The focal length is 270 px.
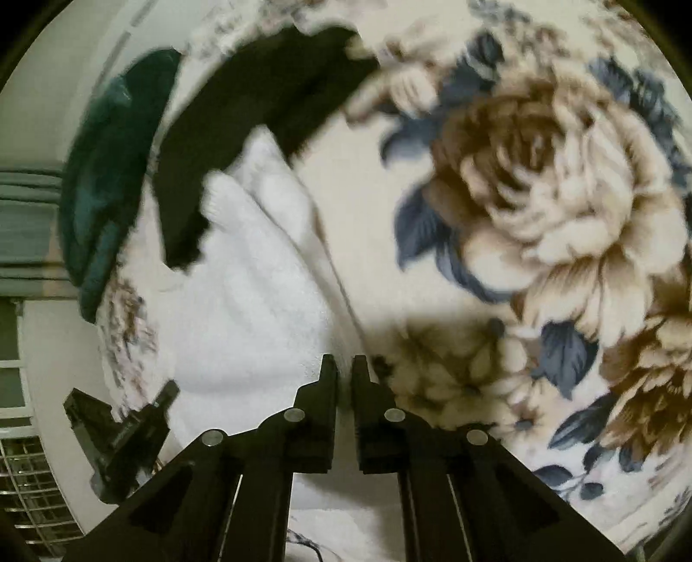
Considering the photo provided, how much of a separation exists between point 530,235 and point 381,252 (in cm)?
8.7

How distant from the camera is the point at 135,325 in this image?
423 mm

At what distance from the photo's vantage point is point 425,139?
141mm

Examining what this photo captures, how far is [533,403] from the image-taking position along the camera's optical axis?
0.106 metres

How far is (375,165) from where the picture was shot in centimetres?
15.7

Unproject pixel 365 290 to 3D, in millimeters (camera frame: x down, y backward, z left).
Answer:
(-2, -161, -13)

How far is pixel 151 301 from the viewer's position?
0.370 m

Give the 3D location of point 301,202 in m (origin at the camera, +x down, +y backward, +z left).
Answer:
(-0.061, -0.171, 0.029)

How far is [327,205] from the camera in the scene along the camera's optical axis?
0.567 feet

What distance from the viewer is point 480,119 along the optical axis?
120 mm

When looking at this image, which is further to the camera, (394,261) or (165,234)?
(165,234)

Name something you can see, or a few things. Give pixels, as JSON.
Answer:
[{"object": "black cloth", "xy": [260, 104]}, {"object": "dark green cloth", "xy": [108, 173]}]

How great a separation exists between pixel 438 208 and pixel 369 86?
112mm

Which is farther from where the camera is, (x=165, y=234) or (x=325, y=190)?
(x=165, y=234)

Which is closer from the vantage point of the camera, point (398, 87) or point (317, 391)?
point (317, 391)

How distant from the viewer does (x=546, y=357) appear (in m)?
0.104

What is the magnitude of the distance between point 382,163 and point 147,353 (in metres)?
0.498

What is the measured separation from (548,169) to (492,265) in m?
0.067
